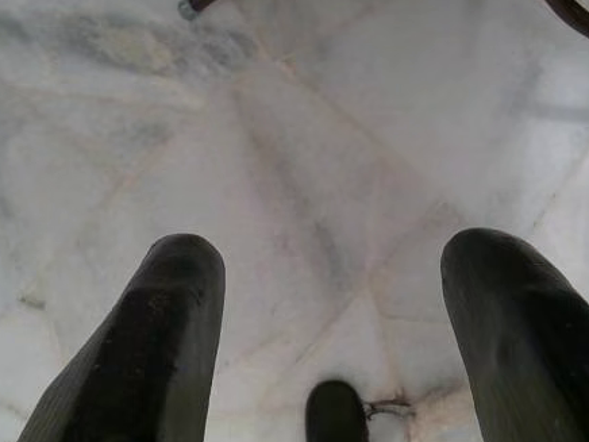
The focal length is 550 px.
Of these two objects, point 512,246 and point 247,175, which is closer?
point 512,246

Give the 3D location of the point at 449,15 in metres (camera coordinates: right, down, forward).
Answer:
(0.201, -0.266, 0.721)

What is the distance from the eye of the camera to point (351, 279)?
66.1cm

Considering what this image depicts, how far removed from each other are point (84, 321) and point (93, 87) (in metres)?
0.300

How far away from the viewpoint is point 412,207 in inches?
26.55

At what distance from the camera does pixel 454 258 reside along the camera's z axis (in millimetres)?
110

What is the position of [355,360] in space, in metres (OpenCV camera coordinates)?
(0.073, 0.165, 0.644)

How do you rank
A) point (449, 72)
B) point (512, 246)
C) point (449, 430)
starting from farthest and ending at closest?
point (449, 72)
point (449, 430)
point (512, 246)

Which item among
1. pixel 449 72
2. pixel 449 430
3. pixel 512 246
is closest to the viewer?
pixel 512 246

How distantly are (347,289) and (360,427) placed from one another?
157mm

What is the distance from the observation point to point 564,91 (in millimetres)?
696

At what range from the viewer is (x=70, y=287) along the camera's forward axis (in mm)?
677

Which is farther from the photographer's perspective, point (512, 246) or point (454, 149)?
point (454, 149)

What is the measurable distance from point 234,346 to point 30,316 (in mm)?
254

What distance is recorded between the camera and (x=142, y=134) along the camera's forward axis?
27.89 inches

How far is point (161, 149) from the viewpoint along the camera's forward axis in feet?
2.308

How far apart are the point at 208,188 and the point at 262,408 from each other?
273mm

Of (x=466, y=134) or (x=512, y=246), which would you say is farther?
(x=466, y=134)

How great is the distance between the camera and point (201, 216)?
2.246 feet

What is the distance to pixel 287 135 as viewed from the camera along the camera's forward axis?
699 mm

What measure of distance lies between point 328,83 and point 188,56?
0.612 ft

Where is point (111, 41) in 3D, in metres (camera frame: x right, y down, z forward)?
(-0.241, -0.236, 0.736)

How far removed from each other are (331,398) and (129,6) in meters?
0.568
